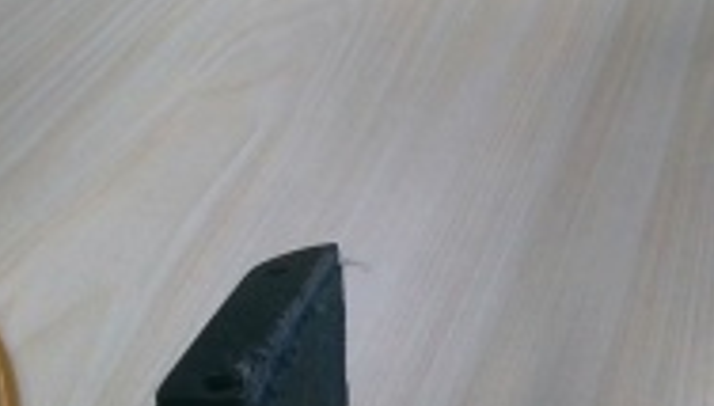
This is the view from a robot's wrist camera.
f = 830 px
**Tell me the distance from the camera to the spot at pixel [271, 47]. In millimeters, please. Leave out the unit.**
296

**Tell me the distance from the camera to the spot at pixel [241, 47]. In millimeters, please. Leave out the unit.**
297

**Tell me the distance from the camera to the spot at pixel [55, 332]. In millimeters, please. Leave out the unit.**
224

**Tell me the distance from the camera to the spot at pixel [450, 142]. In millimeters, please. Leave out the unit.**
257

**Tell me the distance from the camera to the spot at pixel [169, 263]. In millimeters, please. Leave out the unit.**
235

**Tell me the distance from the camera to the spot at pixel [560, 100]. In millimeters, please. Leave out the unit.**
267

**How far is the spot at pixel [203, 180] from where the picture was taken in millimeters? Leave out the unit.**
255

